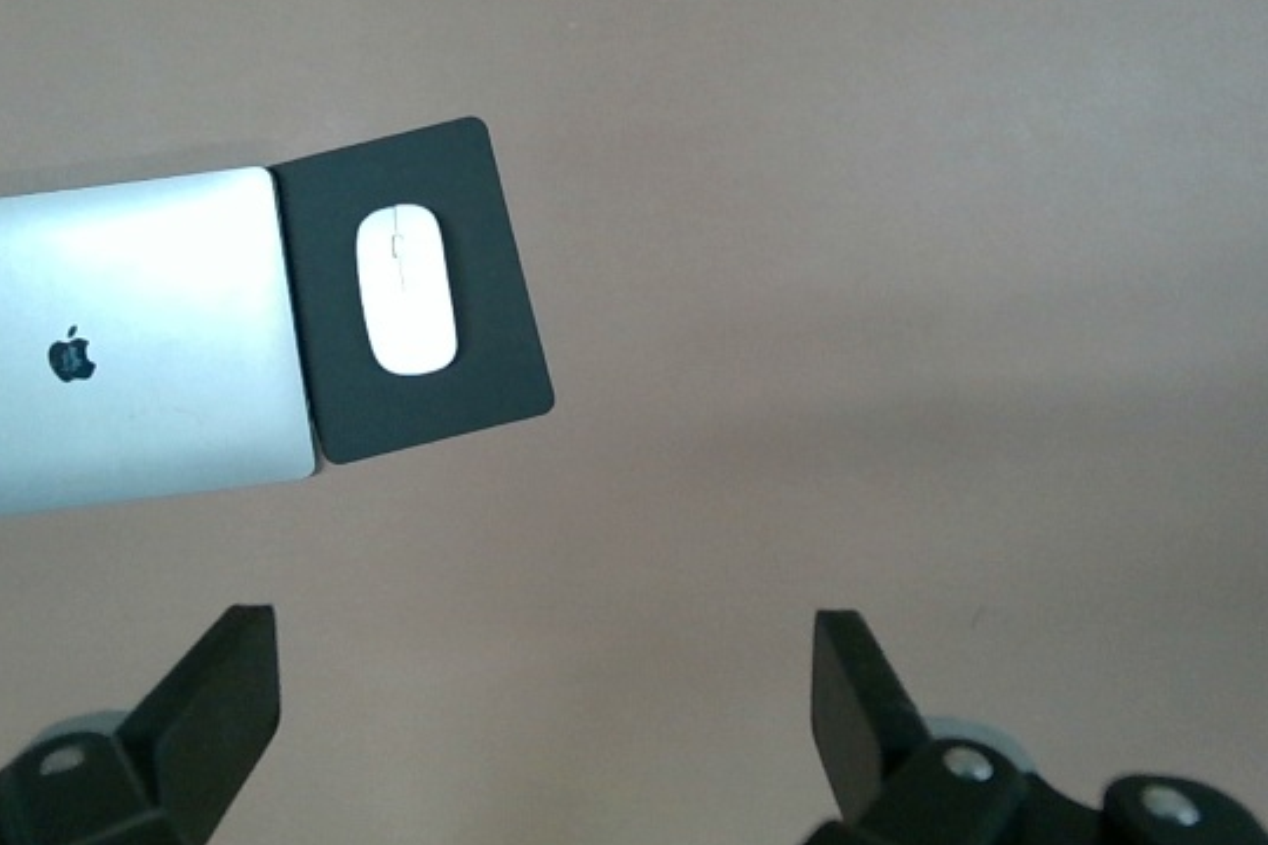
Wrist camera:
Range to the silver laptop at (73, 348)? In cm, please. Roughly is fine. roughly 60 centimeters
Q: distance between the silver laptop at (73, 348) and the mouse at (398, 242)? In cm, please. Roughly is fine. roughly 23 centimeters
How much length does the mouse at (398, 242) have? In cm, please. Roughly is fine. roughly 11 centimeters
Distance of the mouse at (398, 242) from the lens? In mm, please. roughly 600 millimeters
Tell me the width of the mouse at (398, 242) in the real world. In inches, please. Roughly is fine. roughly 2 inches
